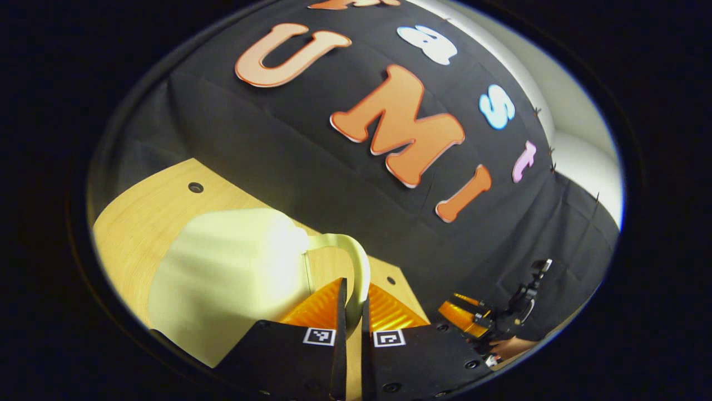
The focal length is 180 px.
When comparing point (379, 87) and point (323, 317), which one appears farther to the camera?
point (379, 87)

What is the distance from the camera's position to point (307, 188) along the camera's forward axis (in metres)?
0.61

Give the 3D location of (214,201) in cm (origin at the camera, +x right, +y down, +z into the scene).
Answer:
(-46.6, -1.1, 45.5)

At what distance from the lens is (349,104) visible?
0.45 metres

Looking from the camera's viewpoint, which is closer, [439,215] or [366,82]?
[366,82]

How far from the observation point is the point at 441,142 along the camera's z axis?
1.777ft

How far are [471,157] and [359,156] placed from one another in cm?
46.1

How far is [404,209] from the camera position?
0.71m

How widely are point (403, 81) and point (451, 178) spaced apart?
1.490 ft

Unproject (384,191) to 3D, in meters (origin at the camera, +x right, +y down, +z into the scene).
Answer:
(0.108, -0.054, 0.646)

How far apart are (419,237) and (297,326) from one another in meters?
0.79

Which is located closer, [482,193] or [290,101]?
[290,101]

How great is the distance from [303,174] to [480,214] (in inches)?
31.74

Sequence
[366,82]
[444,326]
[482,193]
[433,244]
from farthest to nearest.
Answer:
[433,244] > [482,193] > [366,82] > [444,326]

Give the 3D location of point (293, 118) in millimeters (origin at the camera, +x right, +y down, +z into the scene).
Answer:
(-184, -292, 455)

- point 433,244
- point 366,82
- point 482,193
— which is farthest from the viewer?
point 433,244

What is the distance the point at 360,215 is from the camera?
0.70 m

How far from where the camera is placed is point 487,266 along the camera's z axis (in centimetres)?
73.5

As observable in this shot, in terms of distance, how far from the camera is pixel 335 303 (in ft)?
0.32

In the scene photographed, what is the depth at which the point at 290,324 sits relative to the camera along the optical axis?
6.3 centimetres

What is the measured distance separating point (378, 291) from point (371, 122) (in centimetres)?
51.3

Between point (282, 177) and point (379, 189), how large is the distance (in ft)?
1.13

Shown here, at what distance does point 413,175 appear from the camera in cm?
61.3
